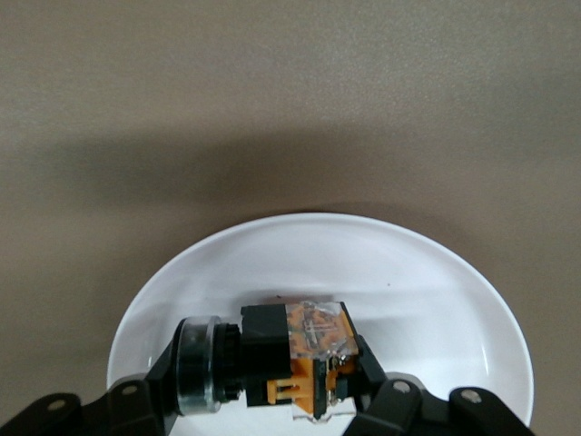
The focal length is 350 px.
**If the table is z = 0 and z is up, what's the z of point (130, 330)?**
Around 1.7 centimetres

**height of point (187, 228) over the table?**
Around 0.0 centimetres

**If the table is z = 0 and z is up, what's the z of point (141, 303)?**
Around 1.8 centimetres

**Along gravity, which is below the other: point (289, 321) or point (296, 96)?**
Point (296, 96)

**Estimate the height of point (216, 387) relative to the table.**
Around 4.6 centimetres

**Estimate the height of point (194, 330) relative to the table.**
Around 3.5 centimetres

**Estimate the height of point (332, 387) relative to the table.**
Around 4.4 centimetres

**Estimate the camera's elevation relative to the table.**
Around 14.4 centimetres

